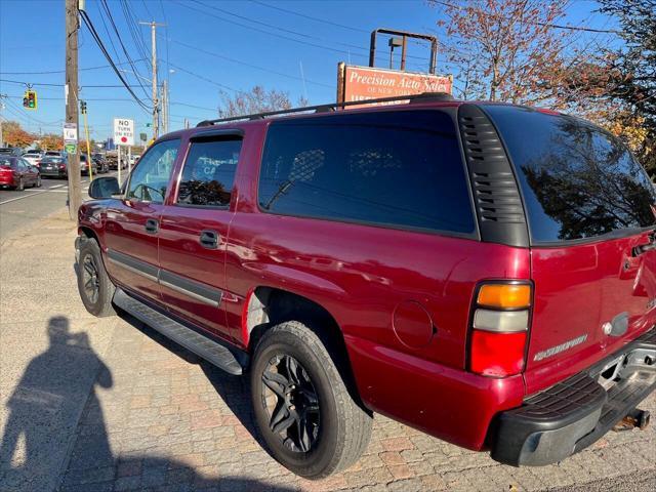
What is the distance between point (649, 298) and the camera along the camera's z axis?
8.73 ft

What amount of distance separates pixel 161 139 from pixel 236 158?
4.36 feet

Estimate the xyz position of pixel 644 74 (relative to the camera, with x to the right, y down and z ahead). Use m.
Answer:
(5.79, -3.15, 8.80)

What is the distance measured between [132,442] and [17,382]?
1.36 m

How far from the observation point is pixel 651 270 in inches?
103

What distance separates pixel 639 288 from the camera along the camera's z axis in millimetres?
2516

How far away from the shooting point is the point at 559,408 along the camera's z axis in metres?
1.95

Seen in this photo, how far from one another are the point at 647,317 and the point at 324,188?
196 cm

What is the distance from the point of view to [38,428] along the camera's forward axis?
10.0 ft

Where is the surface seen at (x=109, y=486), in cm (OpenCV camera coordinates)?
(-116, 127, 255)

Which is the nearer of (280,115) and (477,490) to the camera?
(477,490)

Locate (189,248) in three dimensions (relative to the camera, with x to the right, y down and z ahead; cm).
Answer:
(-96, 2, 334)

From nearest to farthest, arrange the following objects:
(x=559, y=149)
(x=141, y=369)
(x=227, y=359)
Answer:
(x=559, y=149)
(x=227, y=359)
(x=141, y=369)

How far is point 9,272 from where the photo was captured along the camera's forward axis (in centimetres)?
714

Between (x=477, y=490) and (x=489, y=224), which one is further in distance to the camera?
(x=477, y=490)

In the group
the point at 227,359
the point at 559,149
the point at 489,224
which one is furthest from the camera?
the point at 227,359

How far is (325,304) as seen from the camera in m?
2.35

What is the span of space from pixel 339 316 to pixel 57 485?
1.77 metres

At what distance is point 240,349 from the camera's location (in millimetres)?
3111

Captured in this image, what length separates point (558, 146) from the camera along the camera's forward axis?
2246mm

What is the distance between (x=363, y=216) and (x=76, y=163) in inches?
528

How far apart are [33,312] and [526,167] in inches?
210

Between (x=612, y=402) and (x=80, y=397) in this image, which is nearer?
(x=612, y=402)
